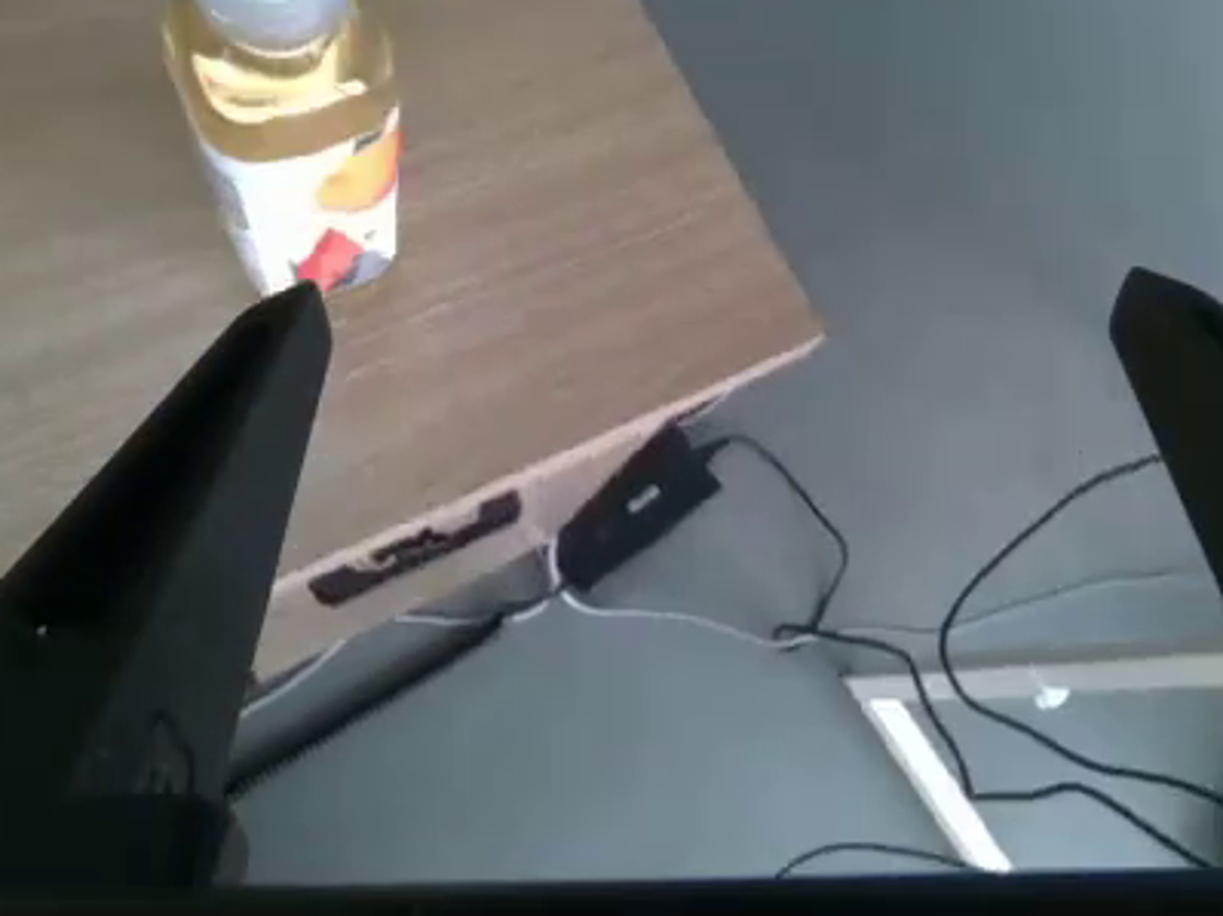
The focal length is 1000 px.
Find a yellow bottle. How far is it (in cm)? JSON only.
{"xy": [277, 47], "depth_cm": 26.4}
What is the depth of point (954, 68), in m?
1.612
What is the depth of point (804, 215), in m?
1.452
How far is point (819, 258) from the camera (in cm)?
143.7
